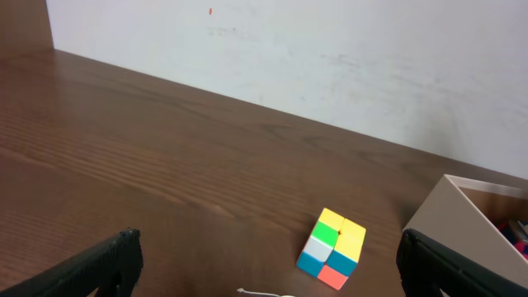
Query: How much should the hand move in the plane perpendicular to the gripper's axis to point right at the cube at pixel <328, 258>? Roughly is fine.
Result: right 6cm and down 14cm
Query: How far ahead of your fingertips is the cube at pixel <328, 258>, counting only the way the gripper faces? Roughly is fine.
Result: 12cm
